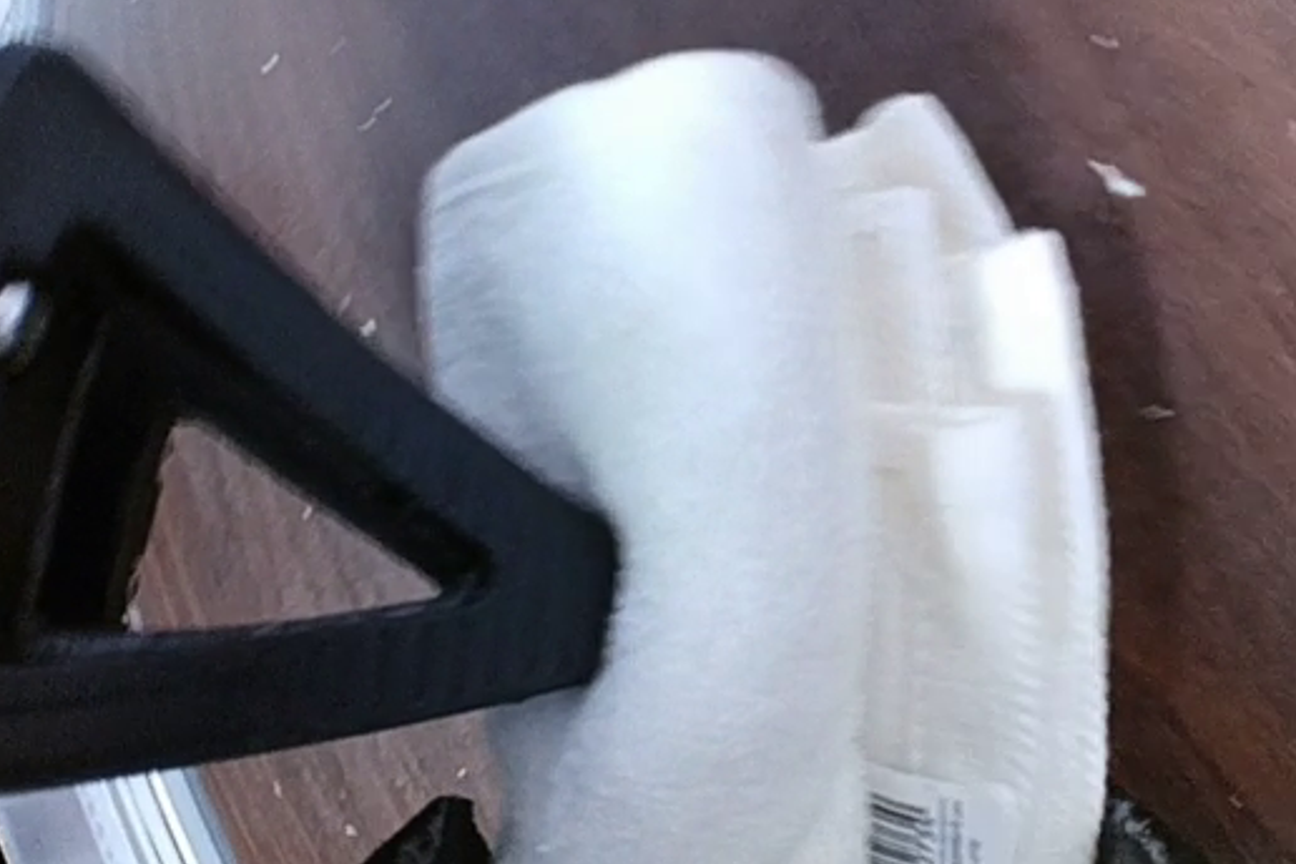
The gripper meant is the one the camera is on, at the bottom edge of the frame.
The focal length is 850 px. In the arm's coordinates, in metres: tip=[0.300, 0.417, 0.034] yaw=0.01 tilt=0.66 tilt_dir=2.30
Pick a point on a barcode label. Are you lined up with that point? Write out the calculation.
Barcode label: pixel (940, 837)
Going straight down, the gripper lands at: (779, 847)
Gap right in the image ≈ 0.019 m
Gap up in the image ≈ 0.003 m
Image right, in the arm's axes = (cos(yaw), sin(yaw)) = (cos(0.01), sin(0.01)) = (1.000, 0.010)
Image up, in the arm's axes = (-sin(yaw), cos(yaw)) = (-0.010, 1.000)
Move = gap right × image right + gap up × image up = 0.019 × (1.000, 0.010) + 0.003 × (-0.010, 1.000) = (0.019, 0.003) m
Goal = tip + move = (0.300, 0.417) + (0.019, 0.003) = (0.319, 0.420) m
Distance to move = √(0.019² + 0.003²) = 0.019 m
Lined up (within 0.02 m)? 0.019 < 0.02, so yes
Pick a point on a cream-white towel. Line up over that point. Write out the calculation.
Cream-white towel: pixel (779, 345)
Going straight down, the gripper lands at: (779, 847)
Gap right in the image ≈ 0.010 m
Gap up in the image ≈ 0.058 m
Image right, in the arm's axes = (cos(yaw), sin(yaw)) = (cos(0.01), sin(0.01)) = (1.000, 0.010)
Image up, in the arm's axes = (-sin(yaw), cos(yaw)) = (-0.010, 1.000)
Move = gap right × image right + gap up × image up = 0.010 × (1.000, 0.010) + 0.058 × (-0.010, 1.000) = (0.009, 0.058) m
Goal = tip + move = (0.300, 0.417) + (0.009, 0.058) = (0.309, 0.475) m
Distance to move = √(0.009² + 0.058²) = 0.059 m
Already lined up (within 0.02 m)? 0.059 ≥ 0.02, so no
